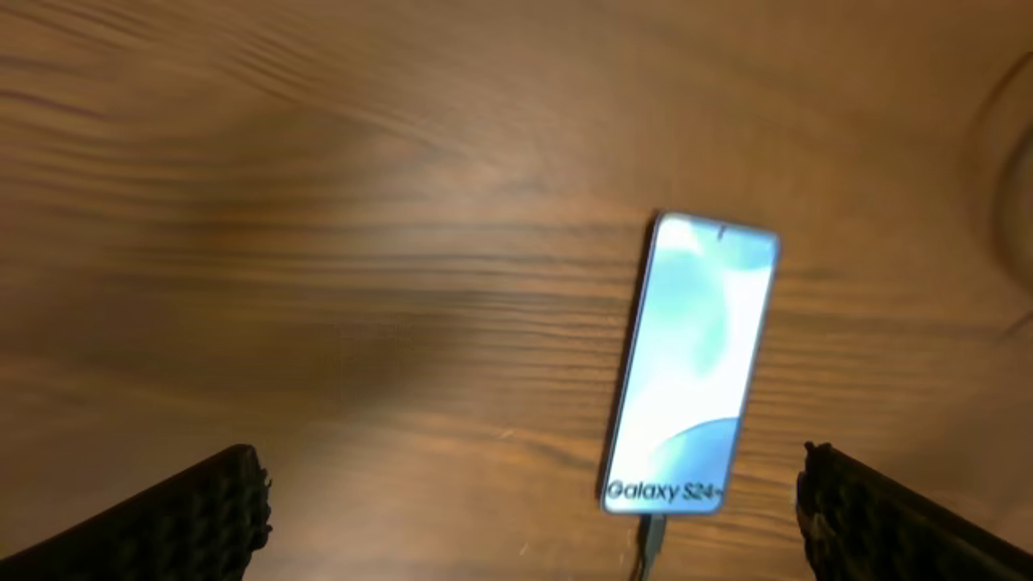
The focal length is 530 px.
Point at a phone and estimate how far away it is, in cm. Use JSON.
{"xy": [712, 259], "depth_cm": 26.5}
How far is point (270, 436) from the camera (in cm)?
22.7
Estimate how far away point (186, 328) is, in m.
0.211
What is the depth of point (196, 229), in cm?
20.7
